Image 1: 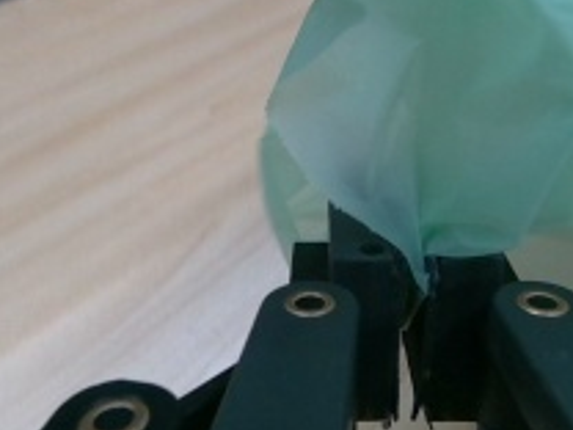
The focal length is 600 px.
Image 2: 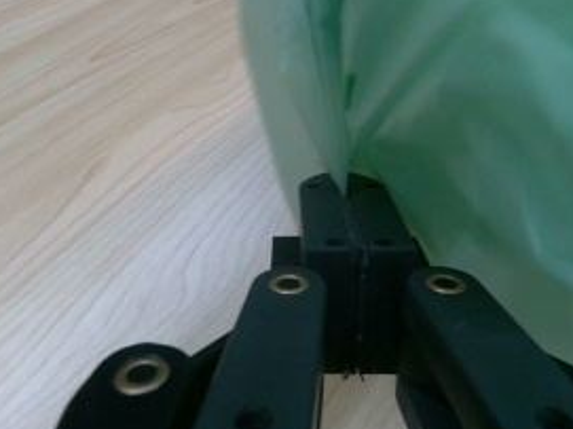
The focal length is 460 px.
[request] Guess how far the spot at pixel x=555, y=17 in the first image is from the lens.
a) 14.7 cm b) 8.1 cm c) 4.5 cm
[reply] b)
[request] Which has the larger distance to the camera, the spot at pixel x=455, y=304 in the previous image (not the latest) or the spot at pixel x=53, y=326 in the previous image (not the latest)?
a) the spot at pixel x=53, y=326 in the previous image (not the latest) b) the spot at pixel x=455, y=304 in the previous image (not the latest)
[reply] a)
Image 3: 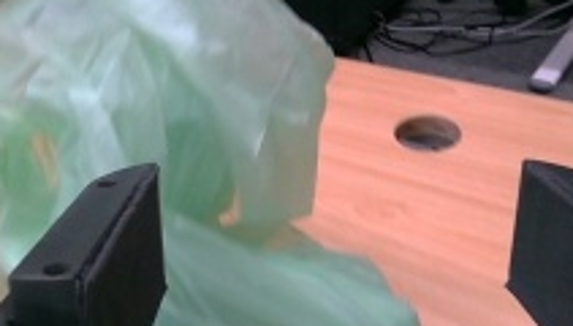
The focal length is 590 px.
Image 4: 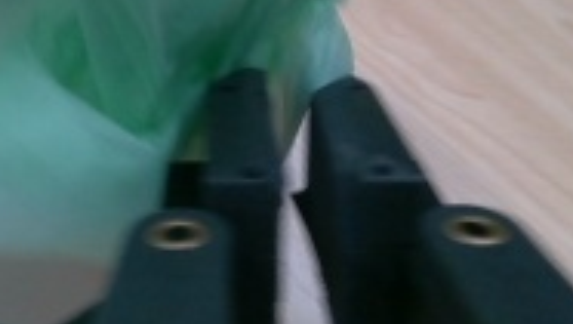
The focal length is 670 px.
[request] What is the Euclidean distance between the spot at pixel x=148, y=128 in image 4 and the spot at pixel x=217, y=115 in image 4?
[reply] 1.2 cm
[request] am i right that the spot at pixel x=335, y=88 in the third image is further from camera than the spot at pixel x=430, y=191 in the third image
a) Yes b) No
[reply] a)
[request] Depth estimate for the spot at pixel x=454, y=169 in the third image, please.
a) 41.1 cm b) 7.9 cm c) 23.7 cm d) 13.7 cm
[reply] a)
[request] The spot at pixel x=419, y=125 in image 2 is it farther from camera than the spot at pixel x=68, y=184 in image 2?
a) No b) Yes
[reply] a)
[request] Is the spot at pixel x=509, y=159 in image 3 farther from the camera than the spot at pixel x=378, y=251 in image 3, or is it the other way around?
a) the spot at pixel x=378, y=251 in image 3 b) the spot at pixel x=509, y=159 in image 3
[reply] b)
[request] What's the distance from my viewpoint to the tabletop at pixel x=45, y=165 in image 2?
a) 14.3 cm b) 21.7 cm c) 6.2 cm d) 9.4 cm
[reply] b)
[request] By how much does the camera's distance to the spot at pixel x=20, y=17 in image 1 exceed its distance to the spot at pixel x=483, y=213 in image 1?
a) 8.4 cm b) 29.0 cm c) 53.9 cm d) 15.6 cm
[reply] b)
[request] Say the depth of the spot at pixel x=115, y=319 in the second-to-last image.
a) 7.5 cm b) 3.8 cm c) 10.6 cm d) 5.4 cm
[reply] a)
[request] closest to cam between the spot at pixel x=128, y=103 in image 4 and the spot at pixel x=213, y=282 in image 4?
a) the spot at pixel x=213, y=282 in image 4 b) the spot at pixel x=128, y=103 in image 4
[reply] a)
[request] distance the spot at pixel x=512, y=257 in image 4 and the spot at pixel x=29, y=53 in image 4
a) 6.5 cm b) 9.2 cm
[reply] a)
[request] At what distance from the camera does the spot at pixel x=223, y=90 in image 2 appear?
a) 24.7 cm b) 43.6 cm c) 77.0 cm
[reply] a)
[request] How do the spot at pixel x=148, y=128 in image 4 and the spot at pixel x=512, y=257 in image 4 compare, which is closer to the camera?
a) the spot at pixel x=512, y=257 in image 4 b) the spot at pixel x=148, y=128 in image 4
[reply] a)
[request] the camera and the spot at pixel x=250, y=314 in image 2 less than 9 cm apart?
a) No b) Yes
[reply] b)
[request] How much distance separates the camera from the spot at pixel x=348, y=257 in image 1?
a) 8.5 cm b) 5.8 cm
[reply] a)
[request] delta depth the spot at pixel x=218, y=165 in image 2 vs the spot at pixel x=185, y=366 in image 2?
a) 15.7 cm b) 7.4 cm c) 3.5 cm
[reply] a)
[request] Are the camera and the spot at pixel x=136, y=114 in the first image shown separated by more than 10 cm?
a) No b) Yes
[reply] b)
